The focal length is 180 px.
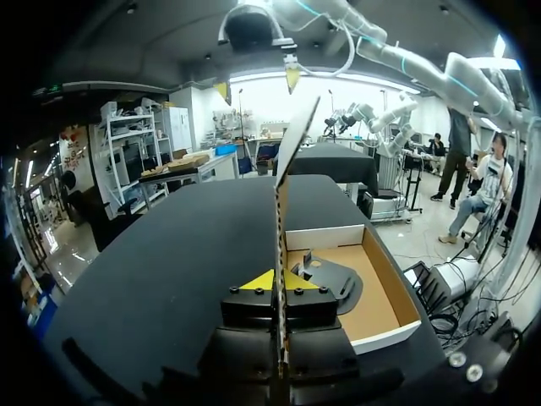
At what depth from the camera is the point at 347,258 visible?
276 millimetres

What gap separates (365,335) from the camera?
148 millimetres

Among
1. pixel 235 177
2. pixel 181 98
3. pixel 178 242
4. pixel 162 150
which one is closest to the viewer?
pixel 178 242

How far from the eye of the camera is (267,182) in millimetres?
697

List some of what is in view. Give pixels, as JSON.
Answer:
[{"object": "stand", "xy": [330, 285]}, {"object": "lid", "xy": [282, 185]}]

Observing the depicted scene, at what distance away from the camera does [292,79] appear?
20.4 cm

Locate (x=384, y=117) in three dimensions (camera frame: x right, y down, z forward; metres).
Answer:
(0.826, -0.718, 1.074)

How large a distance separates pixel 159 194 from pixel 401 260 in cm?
374.1

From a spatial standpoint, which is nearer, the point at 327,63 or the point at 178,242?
the point at 178,242

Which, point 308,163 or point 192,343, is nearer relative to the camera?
point 192,343

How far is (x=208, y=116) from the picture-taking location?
166.33 inches

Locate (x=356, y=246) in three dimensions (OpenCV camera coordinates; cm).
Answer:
(14.4, 6.9, 30.2)

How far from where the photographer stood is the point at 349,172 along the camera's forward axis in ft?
3.870

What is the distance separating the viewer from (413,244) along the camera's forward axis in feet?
4.222

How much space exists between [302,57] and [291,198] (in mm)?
4612

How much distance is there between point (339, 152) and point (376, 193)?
0.434 metres

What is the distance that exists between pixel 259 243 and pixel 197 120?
15.571 ft

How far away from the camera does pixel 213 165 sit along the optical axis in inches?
63.36
